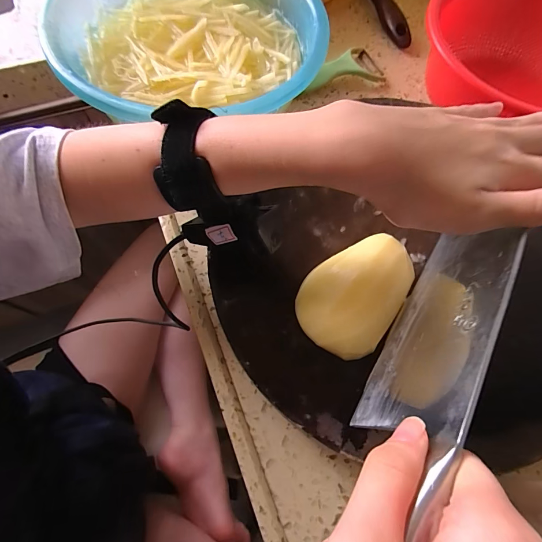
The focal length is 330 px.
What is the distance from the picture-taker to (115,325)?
0.527 meters

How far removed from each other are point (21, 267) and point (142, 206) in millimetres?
109

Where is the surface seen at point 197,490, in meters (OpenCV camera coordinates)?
(-0.115, 0.342, 0.521)

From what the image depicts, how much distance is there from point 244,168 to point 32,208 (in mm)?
141

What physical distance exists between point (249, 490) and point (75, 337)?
396mm

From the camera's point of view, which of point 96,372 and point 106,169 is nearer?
point 106,169

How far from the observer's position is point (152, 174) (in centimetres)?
19.4

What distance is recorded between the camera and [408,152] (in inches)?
6.12

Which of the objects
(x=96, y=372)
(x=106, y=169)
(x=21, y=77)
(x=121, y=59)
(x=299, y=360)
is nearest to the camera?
(x=106, y=169)

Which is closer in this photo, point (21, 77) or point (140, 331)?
point (21, 77)

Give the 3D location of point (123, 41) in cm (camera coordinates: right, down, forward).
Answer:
(-14.9, -23.1, 33.7)

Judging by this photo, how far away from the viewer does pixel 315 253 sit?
28.0 centimetres

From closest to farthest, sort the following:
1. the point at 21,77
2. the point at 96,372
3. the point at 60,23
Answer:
the point at 60,23 < the point at 21,77 < the point at 96,372

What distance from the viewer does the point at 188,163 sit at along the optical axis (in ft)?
0.595

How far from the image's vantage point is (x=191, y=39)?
340 millimetres

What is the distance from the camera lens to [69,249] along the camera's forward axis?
26.1cm

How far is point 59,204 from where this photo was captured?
0.218m

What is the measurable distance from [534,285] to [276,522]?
11.55 inches

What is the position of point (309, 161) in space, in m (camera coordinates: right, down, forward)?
(0.018, -0.052, 0.158)

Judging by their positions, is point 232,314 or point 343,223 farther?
point 343,223

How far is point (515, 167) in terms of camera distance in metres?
0.167

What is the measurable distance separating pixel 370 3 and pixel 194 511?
78.1 cm

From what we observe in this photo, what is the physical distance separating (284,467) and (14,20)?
45.18 inches
